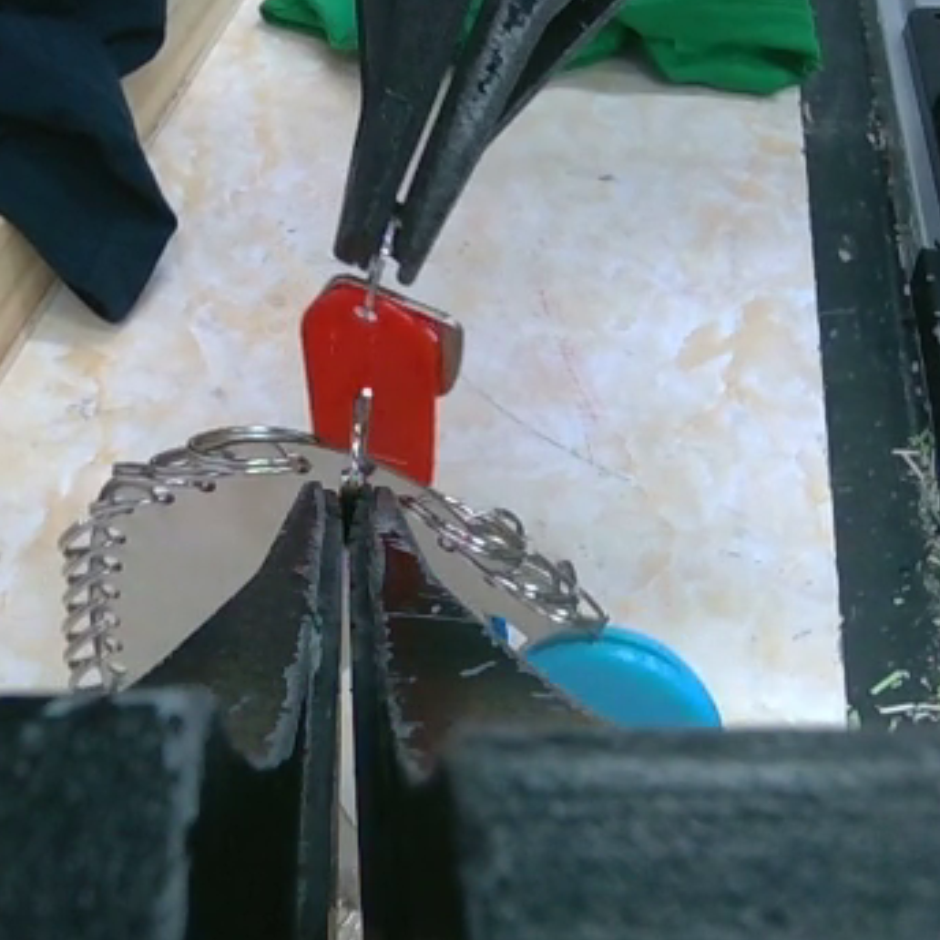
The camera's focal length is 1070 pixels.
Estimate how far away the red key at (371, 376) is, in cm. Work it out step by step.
Actual size ≈ 2.2 cm
Edges: (303, 361), (447, 393)
Size in the image = sqrt((447 - 303)^2 + (393 - 361)^2) = 148 px
Distance from the camera = focal length * actual size / size in the image = 1070 * 2.2 / 148 = 15.9 cm
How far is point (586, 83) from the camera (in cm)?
52.2
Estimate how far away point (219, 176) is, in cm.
49.4
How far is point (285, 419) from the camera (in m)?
0.391
